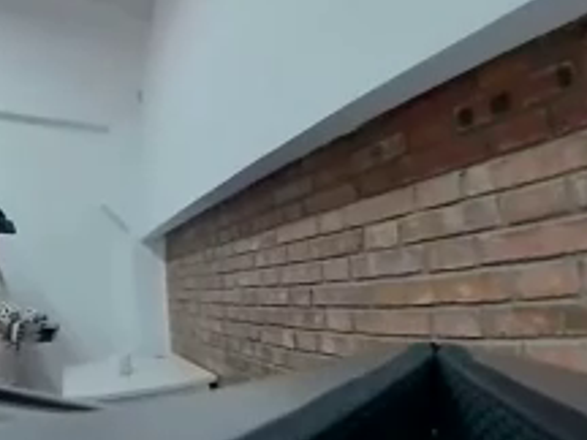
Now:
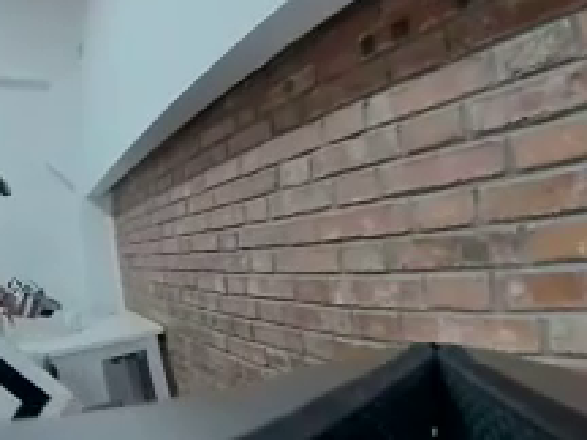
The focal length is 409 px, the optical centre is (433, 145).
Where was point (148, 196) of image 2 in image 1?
[207, 246]
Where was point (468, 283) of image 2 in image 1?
[571, 350]
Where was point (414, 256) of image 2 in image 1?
[514, 323]
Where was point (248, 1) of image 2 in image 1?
[348, 72]
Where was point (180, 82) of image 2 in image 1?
[264, 143]
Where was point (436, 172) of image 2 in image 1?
[539, 243]
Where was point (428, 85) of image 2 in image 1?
[530, 159]
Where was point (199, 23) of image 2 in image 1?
[287, 86]
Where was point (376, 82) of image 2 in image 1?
[475, 154]
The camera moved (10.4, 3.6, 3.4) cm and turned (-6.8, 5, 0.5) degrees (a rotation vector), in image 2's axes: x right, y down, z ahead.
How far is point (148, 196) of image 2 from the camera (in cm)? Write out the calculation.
In image 1: (207, 246)
Lens distortion: too large to triangulate
Depth ≈ 155.3 cm
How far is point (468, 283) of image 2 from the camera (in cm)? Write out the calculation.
In image 1: (571, 350)
Lens distortion: too large to triangulate
Depth ≈ 55.3 cm
